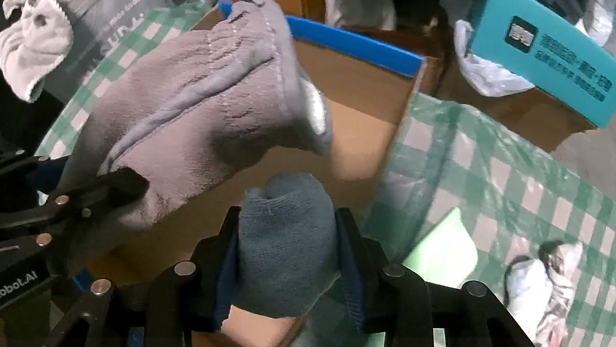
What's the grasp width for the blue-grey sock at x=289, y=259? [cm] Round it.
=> Around 4cm.
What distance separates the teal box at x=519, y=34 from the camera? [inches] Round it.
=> Around 12in.
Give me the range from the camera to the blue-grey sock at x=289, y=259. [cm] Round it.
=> Around 9cm.
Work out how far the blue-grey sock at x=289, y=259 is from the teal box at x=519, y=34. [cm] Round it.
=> Around 48cm.
